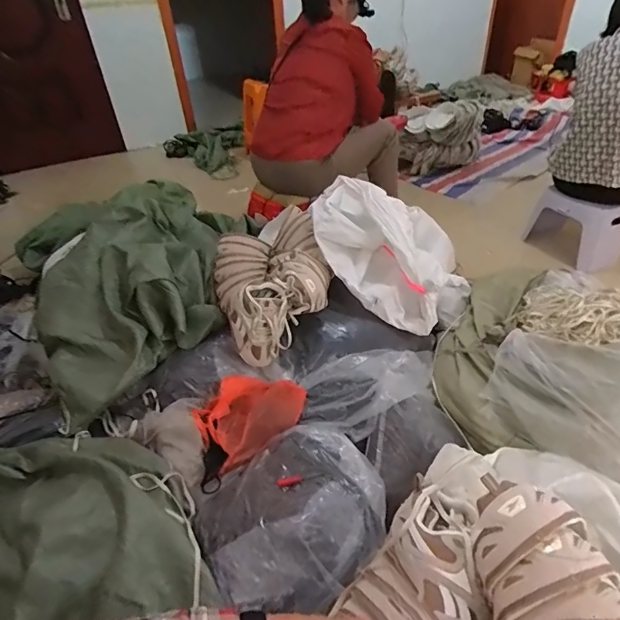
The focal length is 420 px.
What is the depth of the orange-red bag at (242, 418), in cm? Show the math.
Edge pixels: (205, 446), (291, 381)
Actual span ≈ 25.9 cm
Span in the image = √((291 - 205)² + (446 - 381)²) = 108 px
Distance from the camera = focal length · actual span / span in the image = 420 · 25.9 / 108 = 100.7 cm
